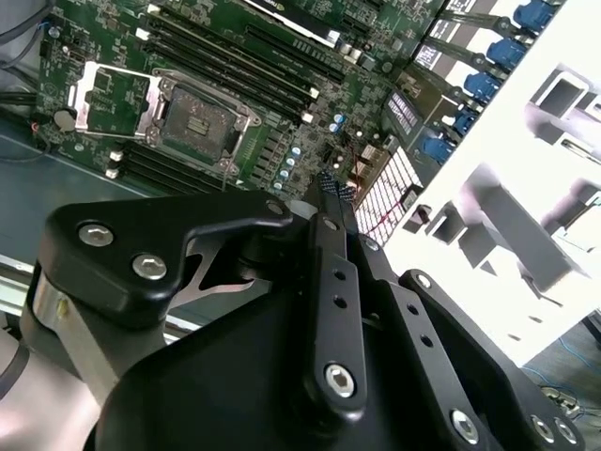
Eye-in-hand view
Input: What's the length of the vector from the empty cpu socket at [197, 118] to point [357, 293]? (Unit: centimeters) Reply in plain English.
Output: Measured in 3D, the distance from the empty cpu socket at [197, 118] to point [357, 293] is 29.6 centimeters.
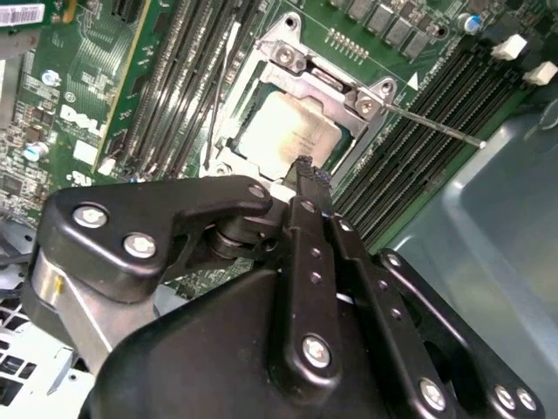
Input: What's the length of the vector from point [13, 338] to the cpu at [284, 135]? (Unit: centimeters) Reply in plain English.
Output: Measured in 3D, the distance from point [13, 338] to the cpu at [284, 135] is 22.7 centimeters.
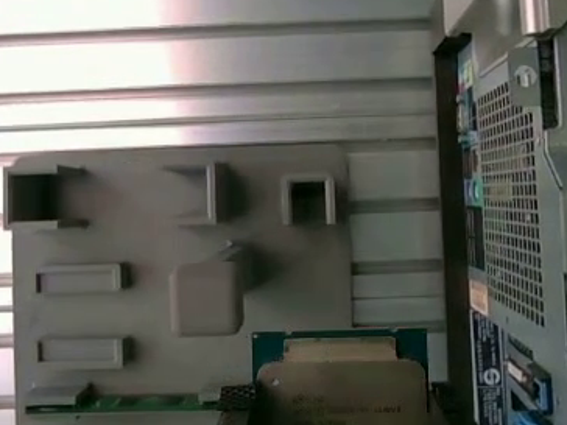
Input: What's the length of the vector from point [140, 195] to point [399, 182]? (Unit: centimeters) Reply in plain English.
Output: Measured in 3D, the distance from point [140, 195] to point [399, 182] is 16.8 centimeters.
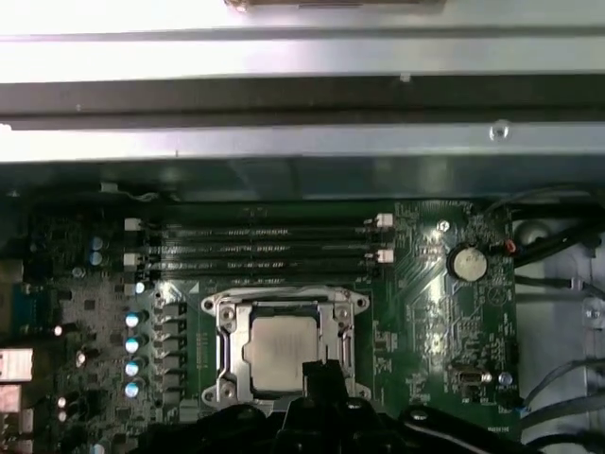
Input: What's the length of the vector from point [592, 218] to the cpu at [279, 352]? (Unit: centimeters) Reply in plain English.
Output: Measured in 3D, the distance from point [592, 218] to the cpu at [279, 352] is 21.9 centimeters.
